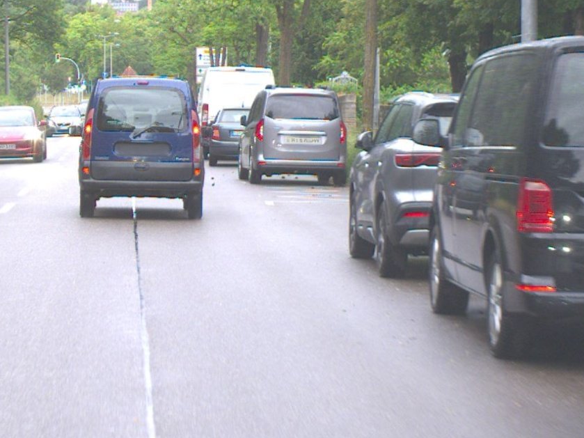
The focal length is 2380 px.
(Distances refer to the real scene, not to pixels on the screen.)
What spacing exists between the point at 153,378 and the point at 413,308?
507 centimetres

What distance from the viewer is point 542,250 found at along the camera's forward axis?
548 inches

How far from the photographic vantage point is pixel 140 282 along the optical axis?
19653mm

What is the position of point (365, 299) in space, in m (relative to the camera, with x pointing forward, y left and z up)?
(18.53, -0.56, -0.61)

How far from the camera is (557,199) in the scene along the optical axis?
44.7 ft

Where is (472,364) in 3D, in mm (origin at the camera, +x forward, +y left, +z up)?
(14119, -1061, -846)

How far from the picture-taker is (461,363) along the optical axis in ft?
46.8

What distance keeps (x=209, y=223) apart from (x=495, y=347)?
1424cm

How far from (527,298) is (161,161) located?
1623 centimetres

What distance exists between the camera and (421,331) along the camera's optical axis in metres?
16.0

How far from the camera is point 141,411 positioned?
11653 millimetres

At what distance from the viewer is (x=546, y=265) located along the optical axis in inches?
543

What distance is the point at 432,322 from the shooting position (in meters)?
16.8

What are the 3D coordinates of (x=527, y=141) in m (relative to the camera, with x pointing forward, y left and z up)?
(13.90, -1.36, 0.44)

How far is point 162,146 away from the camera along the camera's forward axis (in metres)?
29.9
